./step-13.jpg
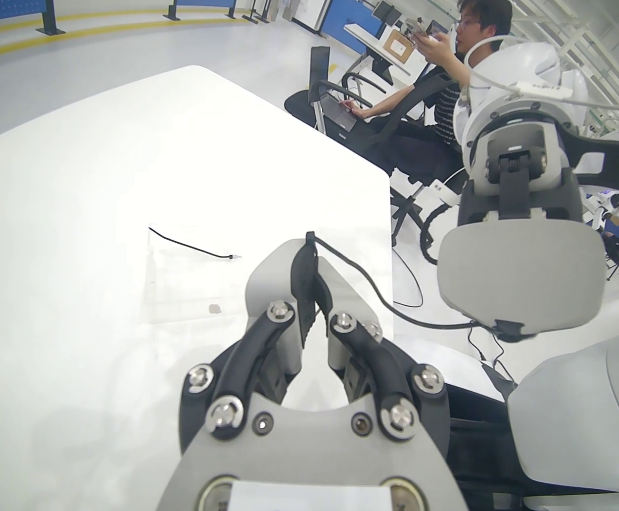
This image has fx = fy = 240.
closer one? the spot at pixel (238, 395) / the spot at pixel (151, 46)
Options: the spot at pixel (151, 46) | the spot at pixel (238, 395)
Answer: the spot at pixel (238, 395)
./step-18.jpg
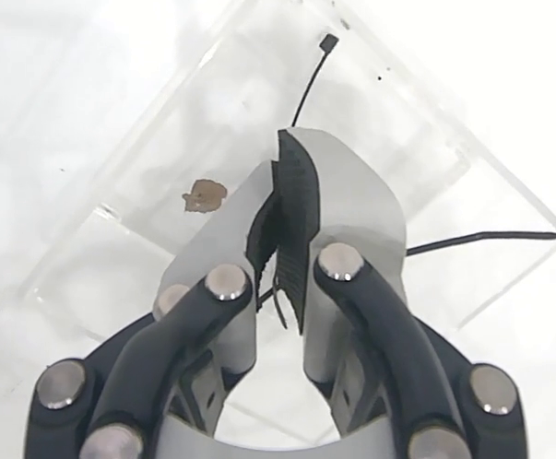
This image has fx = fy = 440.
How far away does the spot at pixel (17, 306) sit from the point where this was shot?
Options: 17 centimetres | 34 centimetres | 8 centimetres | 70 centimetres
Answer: 17 centimetres
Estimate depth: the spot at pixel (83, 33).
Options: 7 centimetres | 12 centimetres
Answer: 12 centimetres
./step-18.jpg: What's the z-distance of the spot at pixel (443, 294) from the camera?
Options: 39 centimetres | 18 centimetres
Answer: 18 centimetres
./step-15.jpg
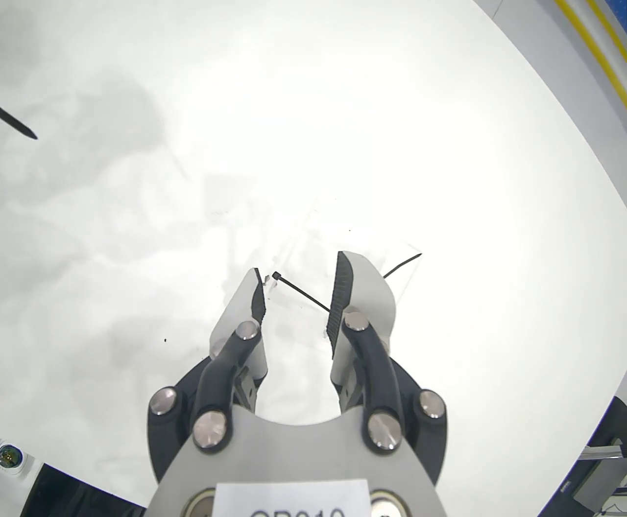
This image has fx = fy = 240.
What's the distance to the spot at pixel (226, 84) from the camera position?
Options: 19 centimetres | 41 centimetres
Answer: 19 centimetres
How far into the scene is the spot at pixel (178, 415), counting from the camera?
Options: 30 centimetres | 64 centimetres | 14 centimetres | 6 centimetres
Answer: 6 centimetres
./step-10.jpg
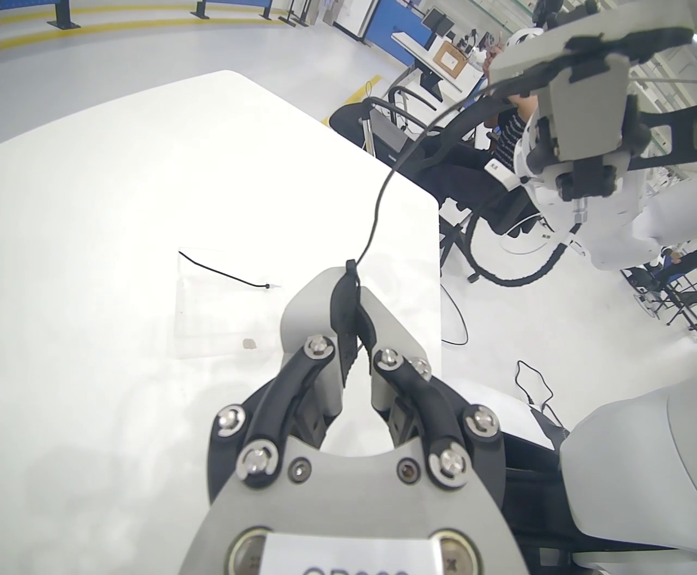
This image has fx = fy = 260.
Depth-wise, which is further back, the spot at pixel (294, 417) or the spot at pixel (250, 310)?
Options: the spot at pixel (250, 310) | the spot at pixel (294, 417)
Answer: the spot at pixel (250, 310)
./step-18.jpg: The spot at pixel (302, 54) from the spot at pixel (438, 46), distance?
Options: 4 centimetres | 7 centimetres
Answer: 4 centimetres
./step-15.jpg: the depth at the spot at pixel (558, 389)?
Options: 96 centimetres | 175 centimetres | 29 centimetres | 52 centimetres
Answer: 29 centimetres
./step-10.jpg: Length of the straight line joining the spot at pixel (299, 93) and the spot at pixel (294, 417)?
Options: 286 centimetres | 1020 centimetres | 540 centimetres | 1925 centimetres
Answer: 286 centimetres
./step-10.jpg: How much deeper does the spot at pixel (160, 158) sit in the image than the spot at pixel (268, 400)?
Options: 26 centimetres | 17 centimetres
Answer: 26 centimetres
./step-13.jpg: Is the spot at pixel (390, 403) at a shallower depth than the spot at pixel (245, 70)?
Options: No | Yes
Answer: Yes
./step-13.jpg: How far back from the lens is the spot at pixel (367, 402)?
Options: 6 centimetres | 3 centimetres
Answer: 6 centimetres
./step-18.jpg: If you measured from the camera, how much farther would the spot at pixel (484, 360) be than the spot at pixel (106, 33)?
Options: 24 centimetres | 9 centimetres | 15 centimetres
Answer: 9 centimetres
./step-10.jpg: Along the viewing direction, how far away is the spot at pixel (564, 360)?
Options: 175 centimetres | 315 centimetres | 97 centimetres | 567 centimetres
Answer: 175 centimetres
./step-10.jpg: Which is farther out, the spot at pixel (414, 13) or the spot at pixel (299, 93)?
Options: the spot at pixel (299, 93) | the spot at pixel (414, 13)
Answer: the spot at pixel (414, 13)
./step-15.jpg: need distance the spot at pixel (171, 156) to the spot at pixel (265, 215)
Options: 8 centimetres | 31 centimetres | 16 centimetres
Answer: 8 centimetres
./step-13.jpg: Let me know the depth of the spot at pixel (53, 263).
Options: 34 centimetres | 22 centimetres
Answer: 22 centimetres
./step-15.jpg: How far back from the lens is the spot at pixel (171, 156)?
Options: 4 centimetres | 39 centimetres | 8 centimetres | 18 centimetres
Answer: 18 centimetres
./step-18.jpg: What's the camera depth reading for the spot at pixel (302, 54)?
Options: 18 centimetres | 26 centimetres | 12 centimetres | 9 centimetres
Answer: 12 centimetres
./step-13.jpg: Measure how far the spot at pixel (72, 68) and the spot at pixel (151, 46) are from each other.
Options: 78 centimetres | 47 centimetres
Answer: 78 centimetres
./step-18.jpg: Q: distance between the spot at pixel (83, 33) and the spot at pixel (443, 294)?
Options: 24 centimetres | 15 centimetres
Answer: 15 centimetres
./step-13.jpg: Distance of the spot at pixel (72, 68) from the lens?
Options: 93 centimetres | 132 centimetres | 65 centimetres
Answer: 132 centimetres
